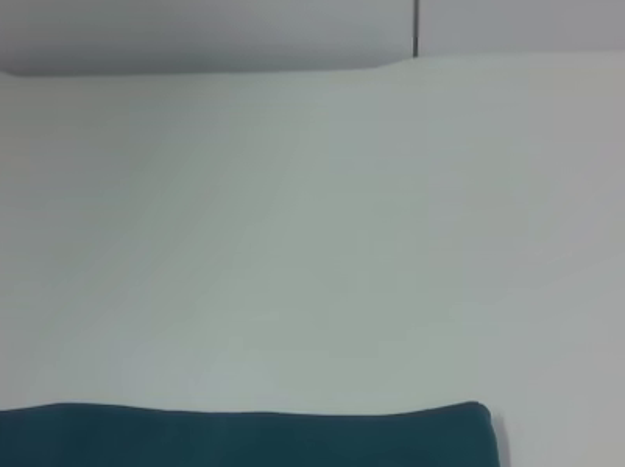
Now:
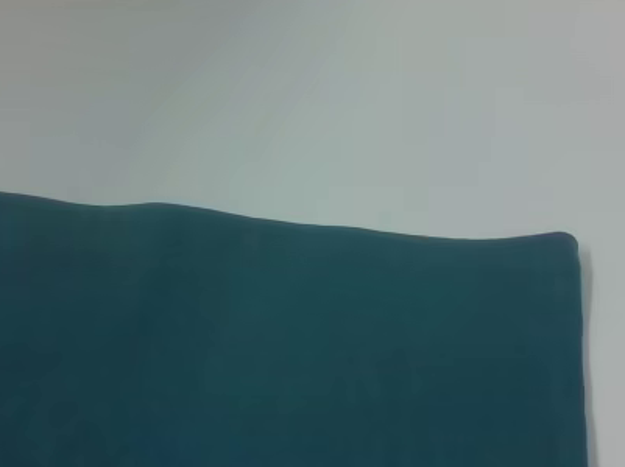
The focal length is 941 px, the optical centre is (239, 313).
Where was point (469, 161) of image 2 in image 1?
[374, 328]
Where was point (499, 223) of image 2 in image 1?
[410, 393]
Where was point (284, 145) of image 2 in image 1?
[187, 326]
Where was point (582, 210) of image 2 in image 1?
[490, 373]
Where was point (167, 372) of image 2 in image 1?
out of view
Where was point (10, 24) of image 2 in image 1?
out of view
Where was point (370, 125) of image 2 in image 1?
[271, 298]
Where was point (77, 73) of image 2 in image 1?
out of view
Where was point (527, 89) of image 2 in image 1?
[422, 250]
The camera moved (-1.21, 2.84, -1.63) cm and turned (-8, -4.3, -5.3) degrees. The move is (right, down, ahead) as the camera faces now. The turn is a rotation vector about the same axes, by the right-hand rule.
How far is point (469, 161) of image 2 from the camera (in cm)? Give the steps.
In image 1: (374, 328)
Lens distortion: small
Corrected for the turn = (374, 328) rotated by (8, 4.3, 5.3) degrees = (452, 211)
Parallax in y = 211 - 161 = 50 px
Pixels from centre = 211 - 313 = -102 px
Depth = (focal length × move down - pixels from centre × move ahead) / parallax = (941 × 2.84 - (-102) × (-1.63)) / 50 = (2672.44 - 166.26) / 50 = 2506.18 / 50 = 50.1 cm
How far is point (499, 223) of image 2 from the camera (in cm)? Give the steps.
In image 1: (410, 393)
Lens distortion: small
Corrected for the turn = (410, 393) rotated by (8, 4.3, 5.3) degrees = (481, 281)
Parallax in y = 281 - 223 = 58 px
Pixels from centre = 281 - 313 = -32 px
Depth = (focal length × move down - pixels from centre × move ahead) / parallax = (941 × 2.84 - (-32) × (-1.63)) / 58 = (2672.44 - 52.16) / 58 = 2620.28 / 58 = 45.2 cm
